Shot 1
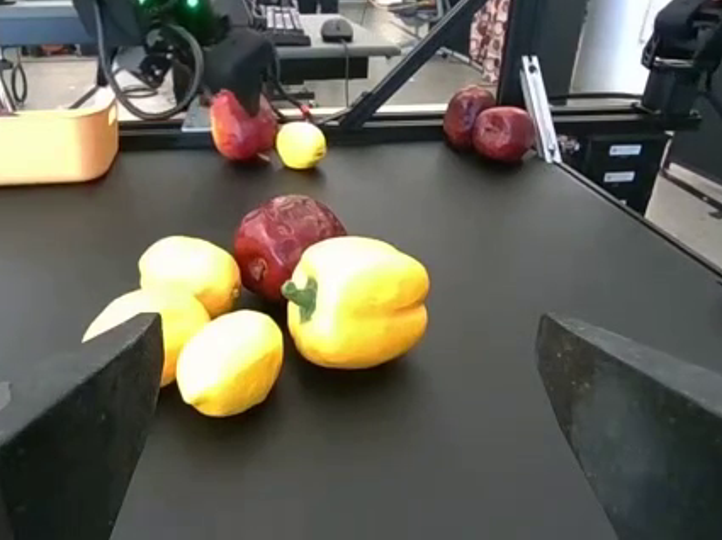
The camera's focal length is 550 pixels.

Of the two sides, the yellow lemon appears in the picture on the left.
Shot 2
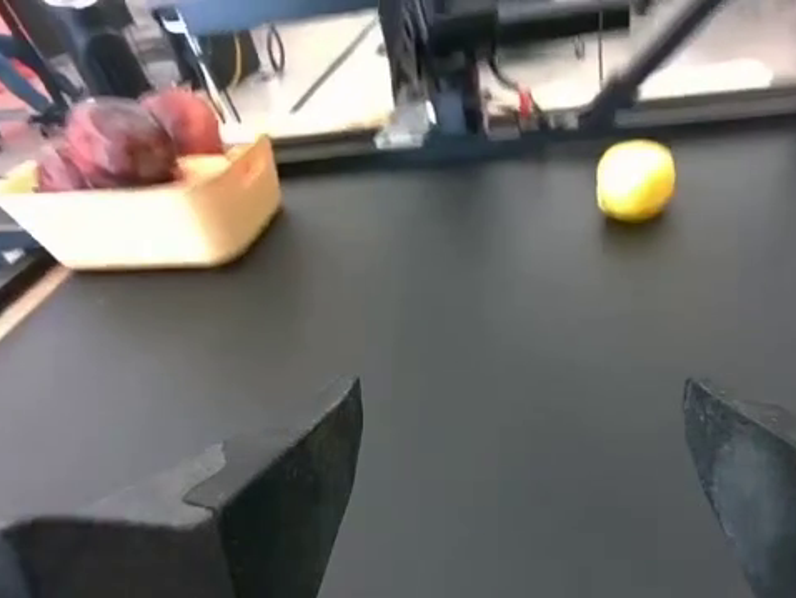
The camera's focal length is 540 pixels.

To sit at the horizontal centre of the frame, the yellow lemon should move left.
